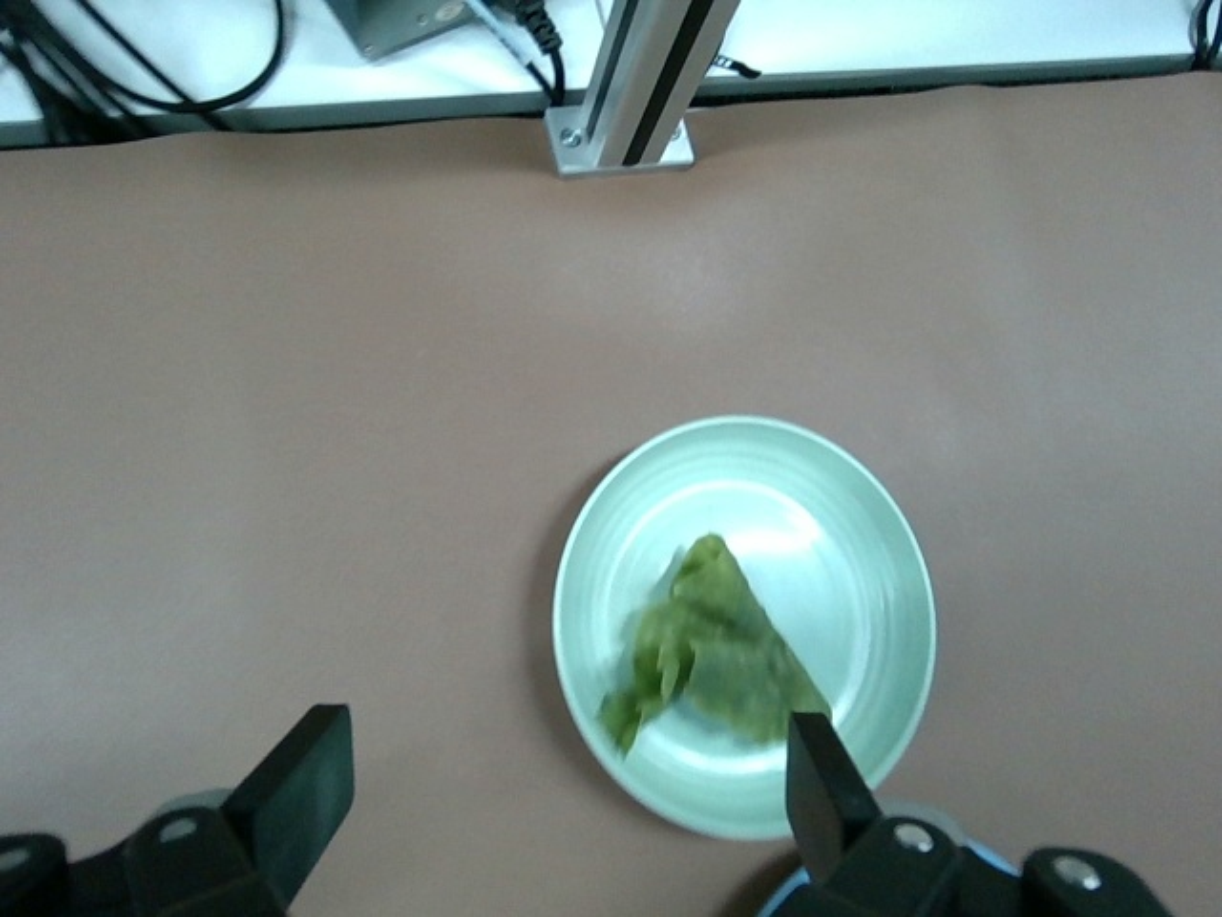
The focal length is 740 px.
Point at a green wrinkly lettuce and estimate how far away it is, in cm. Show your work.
Location: (707, 648)
Edges: (606, 728), (770, 623)
Size in the image = sqrt((770 - 606)^2 + (728 - 623)^2) = 195 px
Physical size ≈ 9.4 cm
Depth = focal length * physical size / size in the image = 740 * 9.4 / 195 = 35.7 cm
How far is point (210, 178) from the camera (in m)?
0.363
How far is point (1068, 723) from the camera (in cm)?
41.2
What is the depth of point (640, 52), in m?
0.324
